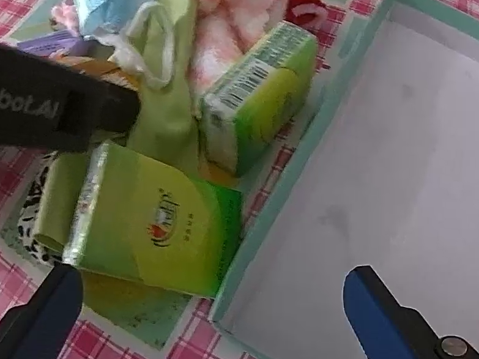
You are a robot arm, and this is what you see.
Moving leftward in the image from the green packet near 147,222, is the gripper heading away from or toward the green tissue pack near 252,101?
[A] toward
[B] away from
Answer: [B] away from
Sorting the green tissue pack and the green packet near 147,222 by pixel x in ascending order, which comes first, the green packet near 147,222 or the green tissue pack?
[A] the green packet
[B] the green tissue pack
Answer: [A] the green packet
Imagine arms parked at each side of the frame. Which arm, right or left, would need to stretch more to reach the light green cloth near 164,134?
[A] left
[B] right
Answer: [B] right
